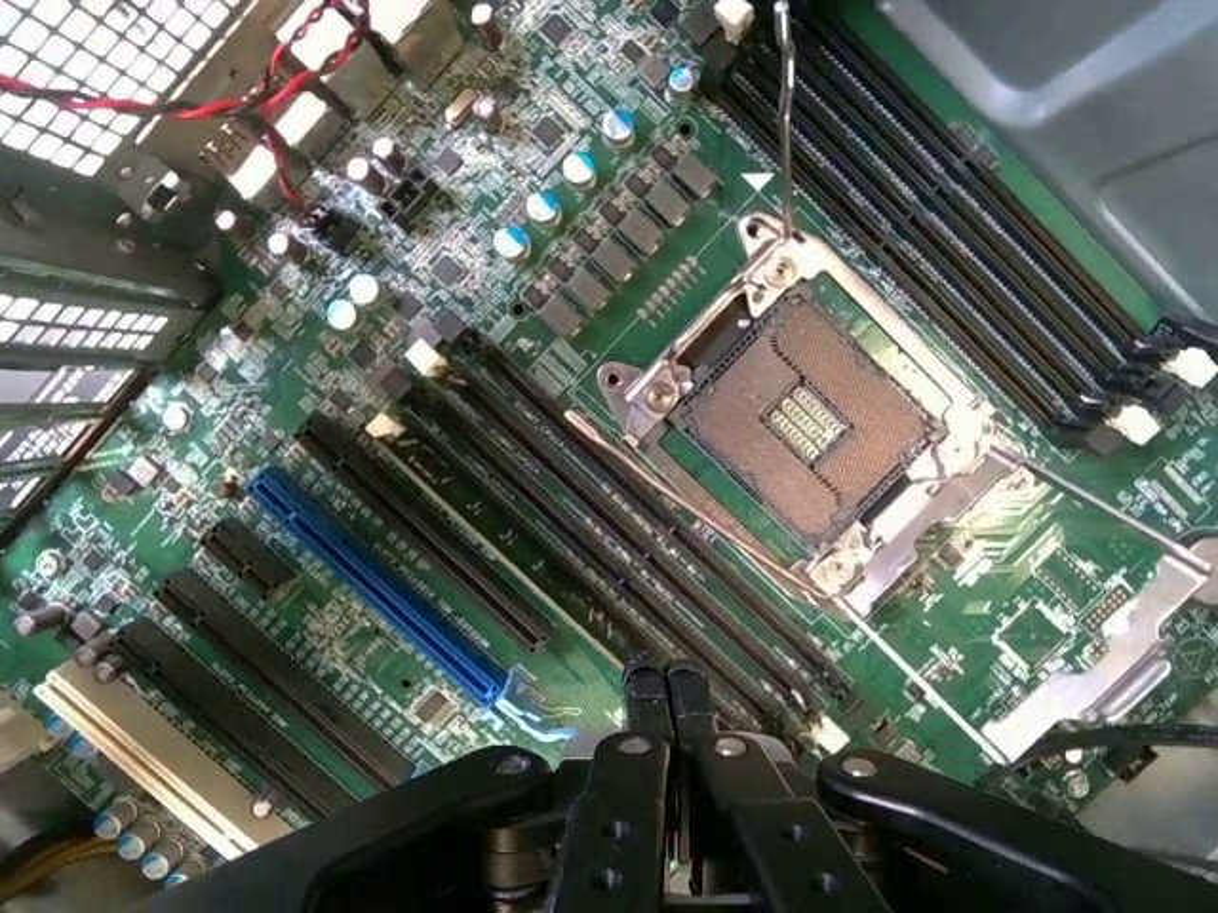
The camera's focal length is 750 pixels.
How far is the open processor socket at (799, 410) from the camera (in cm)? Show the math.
Physical size ≈ 8.5 cm
Opposite edges: (699, 315), (926, 530)
Apparent size = √((926 - 699)² + (530 - 315)²) = 313 px
Depth = focal length · physical size / apparent size = 750 · 8.5 / 313 = 20.4 cm
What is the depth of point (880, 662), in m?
0.217
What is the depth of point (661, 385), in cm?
20.1
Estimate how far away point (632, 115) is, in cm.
20.2
